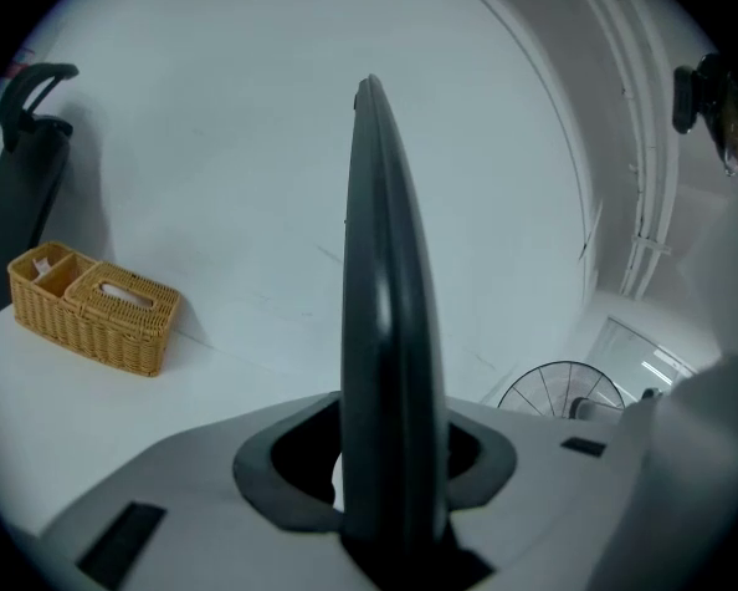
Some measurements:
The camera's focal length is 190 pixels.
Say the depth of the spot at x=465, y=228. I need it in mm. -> Around 437 mm.
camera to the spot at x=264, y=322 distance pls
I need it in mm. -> Around 356 mm.
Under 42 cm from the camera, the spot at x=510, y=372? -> Nope.
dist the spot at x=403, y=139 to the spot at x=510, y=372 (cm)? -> Around 131.6 cm.
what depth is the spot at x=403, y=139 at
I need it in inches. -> Around 12.1 in.
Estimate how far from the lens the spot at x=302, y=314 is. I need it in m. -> Around 0.378 m.
